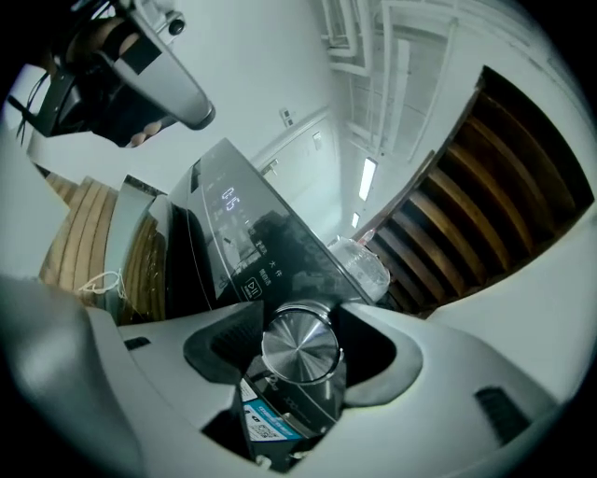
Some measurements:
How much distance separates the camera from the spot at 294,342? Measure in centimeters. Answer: It's roughly 8.4 cm from the lens.
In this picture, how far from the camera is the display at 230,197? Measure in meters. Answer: The camera is 0.179 m from the display at 230,197.
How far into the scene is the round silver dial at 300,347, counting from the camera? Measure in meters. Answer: Depth: 0.081 m.
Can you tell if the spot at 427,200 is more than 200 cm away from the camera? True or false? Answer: False
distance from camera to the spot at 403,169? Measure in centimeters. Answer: It's 167.2 cm away.
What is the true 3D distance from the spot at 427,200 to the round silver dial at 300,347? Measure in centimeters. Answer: It's about 154.6 cm.
